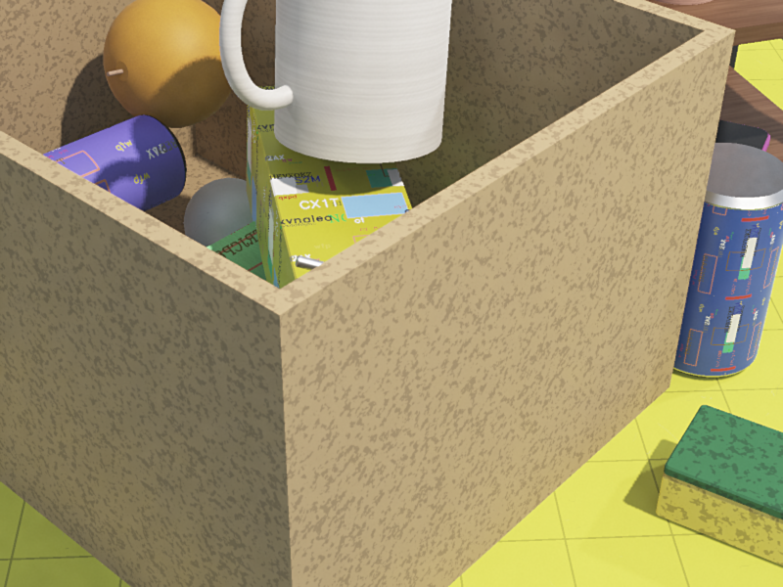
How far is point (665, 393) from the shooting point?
29.08 inches

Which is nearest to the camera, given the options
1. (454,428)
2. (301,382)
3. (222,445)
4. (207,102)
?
(301,382)

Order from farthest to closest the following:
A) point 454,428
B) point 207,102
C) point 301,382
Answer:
point 207,102
point 454,428
point 301,382

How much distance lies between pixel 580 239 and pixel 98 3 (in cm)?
39.2

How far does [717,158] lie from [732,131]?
24.8cm

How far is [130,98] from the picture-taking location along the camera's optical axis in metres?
0.771

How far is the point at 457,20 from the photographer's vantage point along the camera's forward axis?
0.714m

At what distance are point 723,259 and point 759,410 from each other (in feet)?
0.306

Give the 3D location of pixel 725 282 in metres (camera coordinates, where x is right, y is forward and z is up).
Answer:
(0.181, 0.705, 0.006)

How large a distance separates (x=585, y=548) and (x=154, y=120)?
1.147 feet

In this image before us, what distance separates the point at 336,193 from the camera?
0.657 m

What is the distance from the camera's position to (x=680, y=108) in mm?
602

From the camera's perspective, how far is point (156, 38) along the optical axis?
752 mm

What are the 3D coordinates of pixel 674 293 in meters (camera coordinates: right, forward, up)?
(0.150, 0.691, 0.000)

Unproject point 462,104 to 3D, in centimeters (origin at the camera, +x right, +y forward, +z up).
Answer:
(4.0, 74.0, 10.8)

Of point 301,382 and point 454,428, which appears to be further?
point 454,428

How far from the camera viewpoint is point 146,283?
481mm

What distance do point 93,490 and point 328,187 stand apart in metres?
0.189

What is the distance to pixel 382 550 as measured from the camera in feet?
1.820

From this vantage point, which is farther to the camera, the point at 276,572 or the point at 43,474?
the point at 43,474

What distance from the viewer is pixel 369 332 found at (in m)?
0.477

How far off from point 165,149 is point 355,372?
0.322 metres

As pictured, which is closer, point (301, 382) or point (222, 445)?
point (301, 382)
